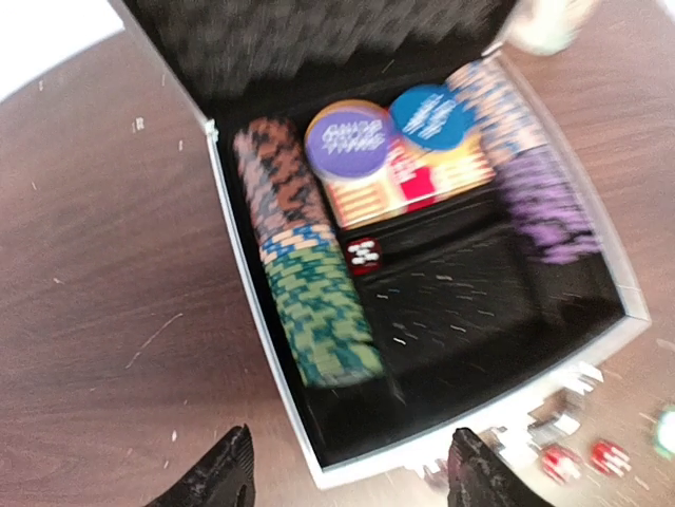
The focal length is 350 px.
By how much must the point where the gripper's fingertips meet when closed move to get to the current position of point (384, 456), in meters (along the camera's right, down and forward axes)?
(0.016, 0.036, 0.054)

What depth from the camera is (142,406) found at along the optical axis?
18.8 centimetres

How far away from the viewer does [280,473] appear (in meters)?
0.177

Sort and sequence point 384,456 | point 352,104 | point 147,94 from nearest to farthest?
point 384,456 → point 352,104 → point 147,94

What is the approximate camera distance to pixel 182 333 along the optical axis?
0.200 meters

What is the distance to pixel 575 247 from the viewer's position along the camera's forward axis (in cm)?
16.1

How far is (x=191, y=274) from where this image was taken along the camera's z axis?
0.209 m

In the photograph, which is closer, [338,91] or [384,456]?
[384,456]

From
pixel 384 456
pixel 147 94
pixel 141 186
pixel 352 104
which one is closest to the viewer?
pixel 384 456

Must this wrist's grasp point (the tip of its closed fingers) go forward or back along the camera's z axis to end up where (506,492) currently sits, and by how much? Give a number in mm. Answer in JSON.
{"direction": "back", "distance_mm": 35}

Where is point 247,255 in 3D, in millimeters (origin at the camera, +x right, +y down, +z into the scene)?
(-51, -4, 178)

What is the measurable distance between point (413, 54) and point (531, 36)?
0.152 m

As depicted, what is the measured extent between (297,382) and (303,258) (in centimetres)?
6.0

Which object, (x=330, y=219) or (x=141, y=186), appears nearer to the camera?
(x=330, y=219)

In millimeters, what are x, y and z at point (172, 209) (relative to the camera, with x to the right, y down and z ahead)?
(-119, -37, 222)

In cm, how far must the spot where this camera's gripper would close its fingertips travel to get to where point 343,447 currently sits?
7.1

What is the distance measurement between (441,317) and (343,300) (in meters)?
0.064

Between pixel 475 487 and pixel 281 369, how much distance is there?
111 millimetres

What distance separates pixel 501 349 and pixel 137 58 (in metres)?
0.395

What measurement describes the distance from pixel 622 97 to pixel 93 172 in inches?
18.67

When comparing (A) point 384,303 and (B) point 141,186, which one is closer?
(A) point 384,303

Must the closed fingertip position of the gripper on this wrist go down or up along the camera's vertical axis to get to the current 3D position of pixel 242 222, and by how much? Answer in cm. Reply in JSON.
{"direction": "up", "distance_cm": 7.5}

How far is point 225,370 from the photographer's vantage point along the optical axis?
194 mm

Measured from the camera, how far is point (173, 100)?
0.814 ft

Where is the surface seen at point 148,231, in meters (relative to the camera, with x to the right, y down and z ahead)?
(-0.136, -0.022, 0.218)

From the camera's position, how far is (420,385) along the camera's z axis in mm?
183

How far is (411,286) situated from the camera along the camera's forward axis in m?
0.197
